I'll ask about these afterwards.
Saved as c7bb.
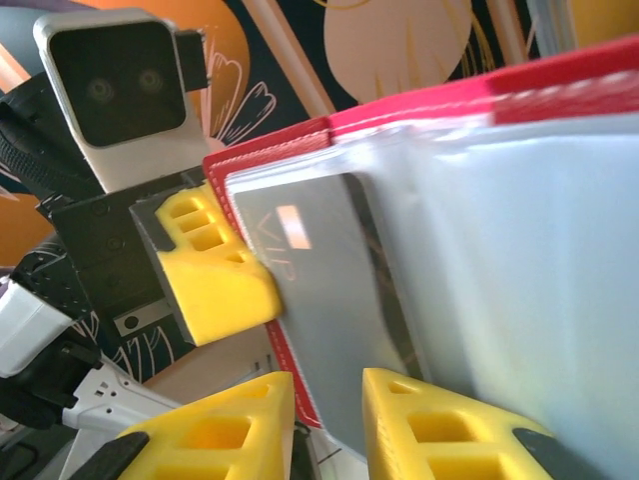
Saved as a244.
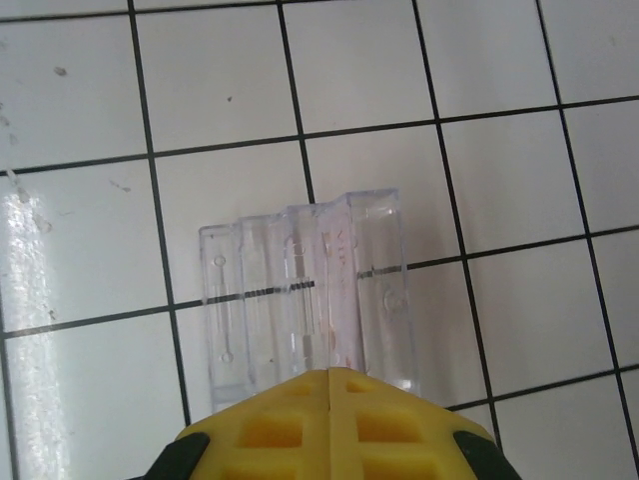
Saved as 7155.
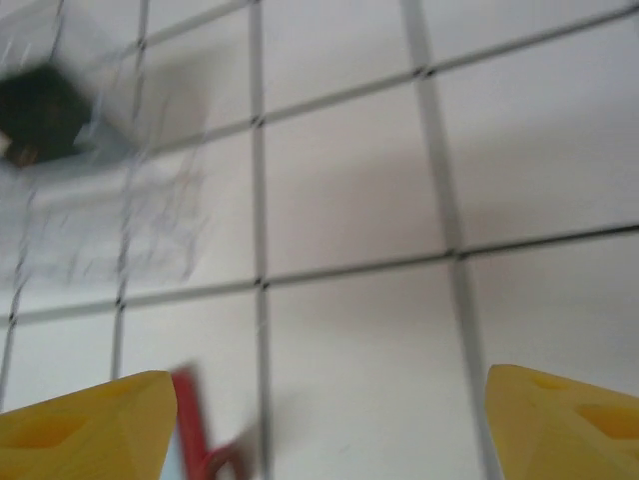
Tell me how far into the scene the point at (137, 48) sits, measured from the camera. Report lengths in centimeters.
30.2 centimeters
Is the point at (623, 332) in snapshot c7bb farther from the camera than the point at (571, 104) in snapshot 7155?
no
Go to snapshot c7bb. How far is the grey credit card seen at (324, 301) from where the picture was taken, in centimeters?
9.9 centimeters
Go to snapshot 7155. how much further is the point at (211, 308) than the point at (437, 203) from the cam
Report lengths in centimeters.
3.0 centimeters
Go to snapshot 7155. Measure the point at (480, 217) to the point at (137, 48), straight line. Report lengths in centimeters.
28.3 centimeters
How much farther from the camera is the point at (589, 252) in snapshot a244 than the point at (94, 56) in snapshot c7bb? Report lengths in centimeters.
15.5 centimeters
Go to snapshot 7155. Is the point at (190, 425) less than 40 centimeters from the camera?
yes
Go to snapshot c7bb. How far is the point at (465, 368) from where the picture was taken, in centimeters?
7.6 centimeters
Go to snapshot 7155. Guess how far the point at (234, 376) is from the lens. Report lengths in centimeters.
20.3 centimeters
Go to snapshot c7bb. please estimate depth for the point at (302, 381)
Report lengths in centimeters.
13.0 centimeters
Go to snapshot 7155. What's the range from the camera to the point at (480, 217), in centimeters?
17.9 centimeters
